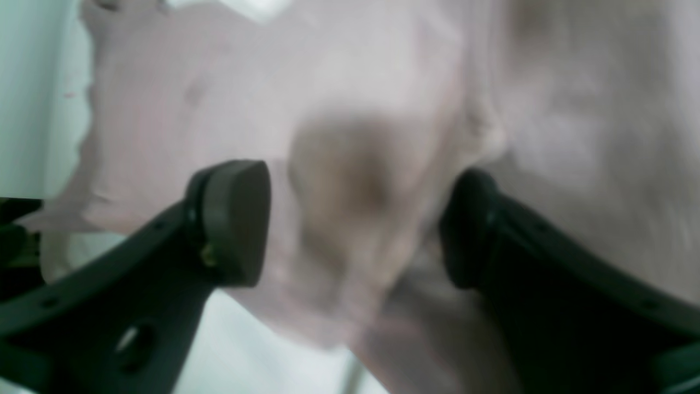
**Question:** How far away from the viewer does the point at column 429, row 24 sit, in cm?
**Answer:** 13.2

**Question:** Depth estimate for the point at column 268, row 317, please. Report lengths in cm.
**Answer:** 17.9

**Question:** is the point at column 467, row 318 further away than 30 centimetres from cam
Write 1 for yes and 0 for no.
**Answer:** 0

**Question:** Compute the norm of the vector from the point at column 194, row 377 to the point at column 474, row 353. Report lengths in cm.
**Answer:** 20.7

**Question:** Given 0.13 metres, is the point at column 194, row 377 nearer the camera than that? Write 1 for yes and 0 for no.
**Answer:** 0

